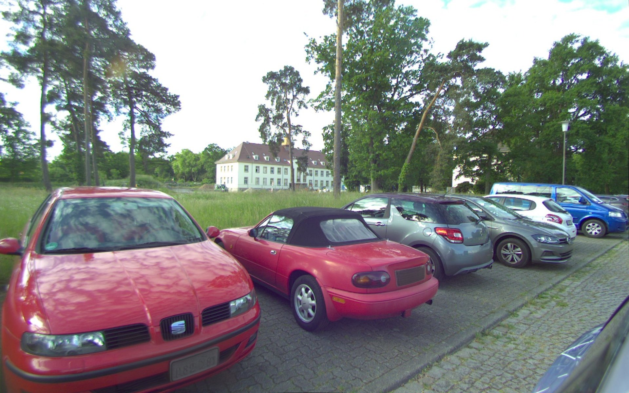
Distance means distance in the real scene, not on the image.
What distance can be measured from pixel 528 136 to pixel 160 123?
196 feet

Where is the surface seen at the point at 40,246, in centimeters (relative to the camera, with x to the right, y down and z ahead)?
(-267, 51, 322)

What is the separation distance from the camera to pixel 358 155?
1800 inches

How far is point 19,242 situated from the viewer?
8.85 ft

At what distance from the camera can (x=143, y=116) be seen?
42286mm

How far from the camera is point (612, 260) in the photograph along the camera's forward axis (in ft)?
25.6

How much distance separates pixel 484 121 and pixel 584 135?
46.8 ft

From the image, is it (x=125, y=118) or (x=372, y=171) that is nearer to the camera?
(x=125, y=118)

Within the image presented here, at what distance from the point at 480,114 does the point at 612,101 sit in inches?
767

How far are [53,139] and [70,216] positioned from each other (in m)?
49.3

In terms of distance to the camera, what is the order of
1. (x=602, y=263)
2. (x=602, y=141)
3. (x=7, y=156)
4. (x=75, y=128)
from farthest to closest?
(x=7, y=156) > (x=602, y=141) > (x=75, y=128) > (x=602, y=263)

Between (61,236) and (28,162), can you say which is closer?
(61,236)

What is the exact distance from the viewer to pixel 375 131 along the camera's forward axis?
43.7m

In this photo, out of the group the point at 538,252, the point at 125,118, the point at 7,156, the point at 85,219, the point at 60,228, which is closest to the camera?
the point at 60,228

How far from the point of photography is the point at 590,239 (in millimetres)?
11087

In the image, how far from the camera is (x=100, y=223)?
4.46 meters

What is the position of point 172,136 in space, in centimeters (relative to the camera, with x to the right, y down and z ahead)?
(-1923, -759, 4530)

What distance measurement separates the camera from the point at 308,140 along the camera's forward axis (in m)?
56.4

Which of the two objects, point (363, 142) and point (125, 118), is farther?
point (363, 142)

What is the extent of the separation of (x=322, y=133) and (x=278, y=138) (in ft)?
71.1

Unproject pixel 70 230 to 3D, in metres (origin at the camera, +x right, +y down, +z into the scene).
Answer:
(-2.67, 0.41, 3.63)

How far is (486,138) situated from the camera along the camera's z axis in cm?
4618

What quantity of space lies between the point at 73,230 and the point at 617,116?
7034 centimetres
